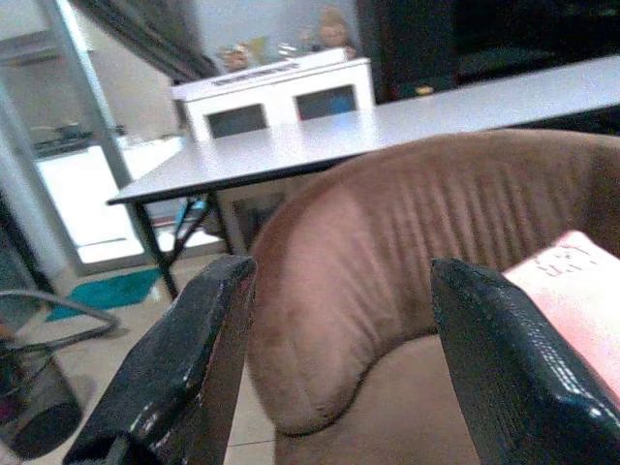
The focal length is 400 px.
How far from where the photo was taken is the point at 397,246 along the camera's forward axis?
0.747 meters

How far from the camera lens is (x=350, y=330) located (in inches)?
26.48

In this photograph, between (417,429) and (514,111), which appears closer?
(417,429)

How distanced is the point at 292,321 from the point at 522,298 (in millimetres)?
538

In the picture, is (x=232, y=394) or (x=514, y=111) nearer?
(x=232, y=394)

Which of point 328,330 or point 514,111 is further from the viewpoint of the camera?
point 514,111

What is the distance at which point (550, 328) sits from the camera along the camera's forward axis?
67mm

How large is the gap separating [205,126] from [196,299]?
156.1 centimetres

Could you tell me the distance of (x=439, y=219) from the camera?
753 mm

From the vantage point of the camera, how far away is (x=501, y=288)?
0.077m

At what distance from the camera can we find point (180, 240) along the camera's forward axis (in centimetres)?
121.0

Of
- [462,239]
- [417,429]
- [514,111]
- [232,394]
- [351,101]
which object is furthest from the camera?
[351,101]

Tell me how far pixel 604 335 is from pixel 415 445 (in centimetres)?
28.8

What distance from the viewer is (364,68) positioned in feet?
4.721

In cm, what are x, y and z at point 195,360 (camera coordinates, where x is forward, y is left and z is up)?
(6.1, 1.8, -2.0)

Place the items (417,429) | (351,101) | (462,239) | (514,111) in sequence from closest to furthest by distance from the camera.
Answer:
(417,429) → (462,239) → (514,111) → (351,101)

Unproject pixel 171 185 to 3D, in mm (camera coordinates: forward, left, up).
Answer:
(982, 351, 113)

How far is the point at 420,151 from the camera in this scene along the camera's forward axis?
800 millimetres

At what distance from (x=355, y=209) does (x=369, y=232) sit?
0.163 feet

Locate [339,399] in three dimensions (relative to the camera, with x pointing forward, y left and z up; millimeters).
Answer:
(631, -41, -268)

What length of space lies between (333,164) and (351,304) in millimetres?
362

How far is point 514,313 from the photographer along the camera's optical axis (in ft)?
0.226

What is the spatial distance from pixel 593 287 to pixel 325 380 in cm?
41.3
